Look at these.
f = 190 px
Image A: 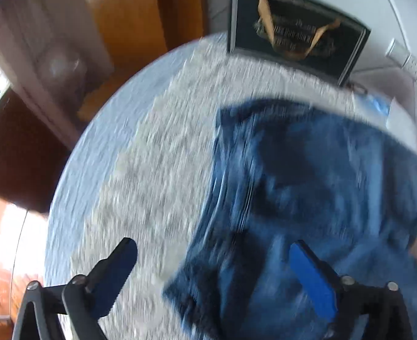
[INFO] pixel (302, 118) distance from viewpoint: 0.264 metres
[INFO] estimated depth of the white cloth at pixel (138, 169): 0.256 metres
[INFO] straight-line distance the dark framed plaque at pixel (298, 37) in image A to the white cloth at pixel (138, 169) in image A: 0.373 metres
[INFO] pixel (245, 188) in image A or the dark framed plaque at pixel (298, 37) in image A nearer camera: pixel (245, 188) in image A
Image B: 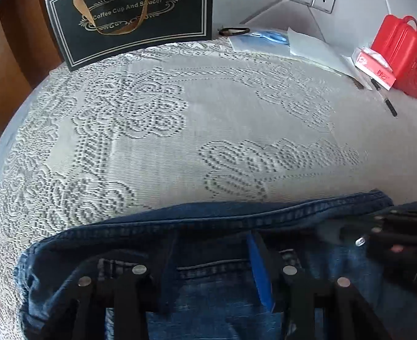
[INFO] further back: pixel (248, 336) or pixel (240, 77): pixel (240, 77)
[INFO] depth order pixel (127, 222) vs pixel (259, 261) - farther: pixel (127, 222)
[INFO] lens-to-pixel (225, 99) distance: 0.193 metres
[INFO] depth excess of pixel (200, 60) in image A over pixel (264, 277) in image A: 0.184 metres
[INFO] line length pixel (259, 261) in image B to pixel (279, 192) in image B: 0.071 metres
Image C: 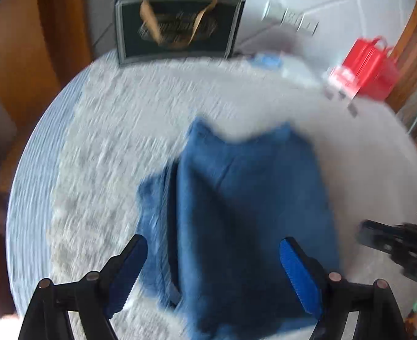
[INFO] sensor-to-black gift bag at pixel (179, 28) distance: 0.296 metres
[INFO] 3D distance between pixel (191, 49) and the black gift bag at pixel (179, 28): 0.055 metres
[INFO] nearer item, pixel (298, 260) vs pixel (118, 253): pixel (298, 260)
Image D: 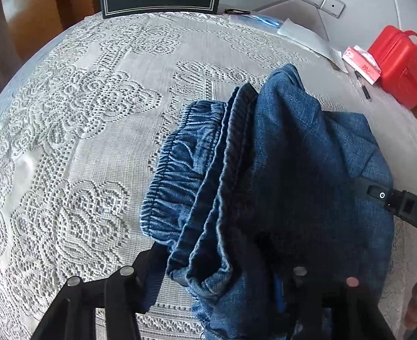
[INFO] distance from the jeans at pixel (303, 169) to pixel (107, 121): 0.184 metres
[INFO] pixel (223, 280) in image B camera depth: 0.107 metres
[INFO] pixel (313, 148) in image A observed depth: 0.244 metres
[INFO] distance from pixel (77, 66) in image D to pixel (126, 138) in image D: 0.188 metres
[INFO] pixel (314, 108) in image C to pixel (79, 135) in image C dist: 0.387 metres
